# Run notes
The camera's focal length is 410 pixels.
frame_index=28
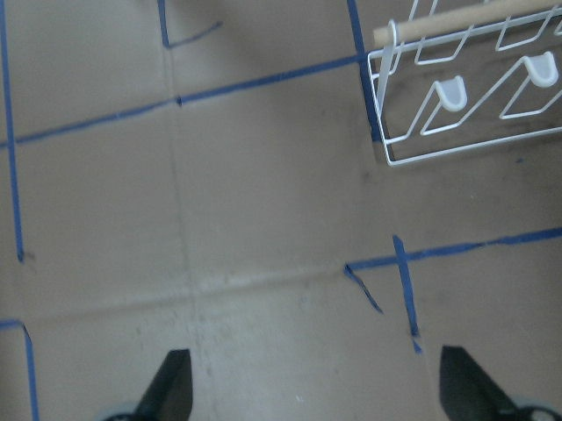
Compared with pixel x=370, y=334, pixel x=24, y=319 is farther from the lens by 8.1 centimeters.
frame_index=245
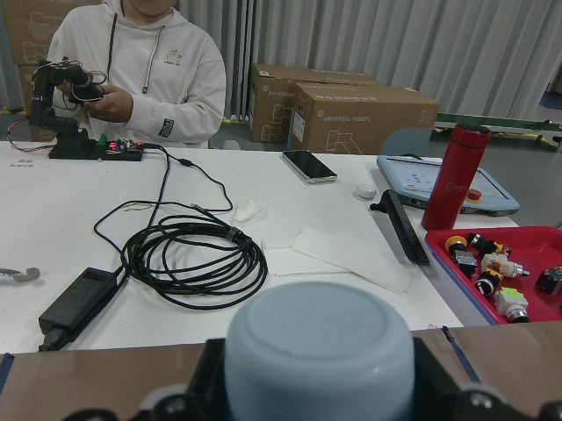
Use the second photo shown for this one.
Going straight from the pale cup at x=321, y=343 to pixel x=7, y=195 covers 84.4 centimeters.
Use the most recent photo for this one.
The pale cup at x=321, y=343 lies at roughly 11.4 centimeters from the camera.
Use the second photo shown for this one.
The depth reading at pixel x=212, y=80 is 131.9 centimeters.
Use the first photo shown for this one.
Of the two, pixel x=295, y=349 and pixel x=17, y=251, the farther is pixel x=17, y=251.
